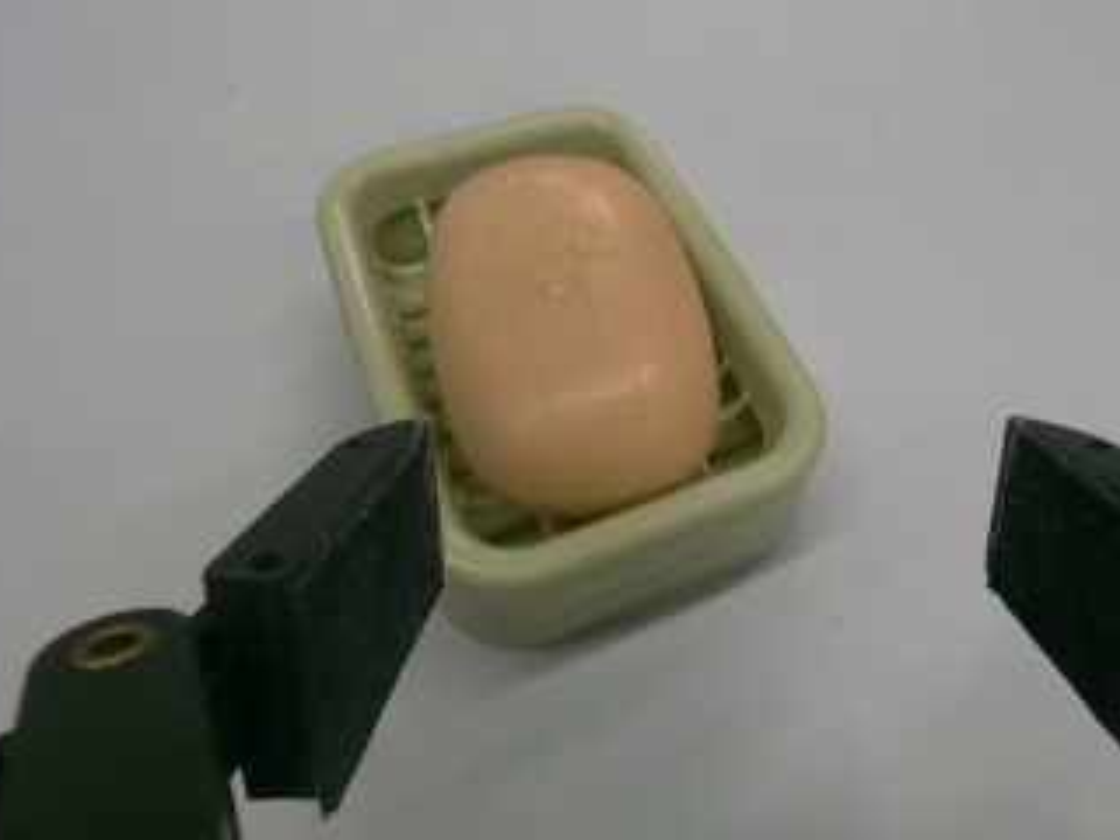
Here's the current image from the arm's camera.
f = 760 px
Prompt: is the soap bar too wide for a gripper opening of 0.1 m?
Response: No.

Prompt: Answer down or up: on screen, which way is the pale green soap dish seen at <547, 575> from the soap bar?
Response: Down.

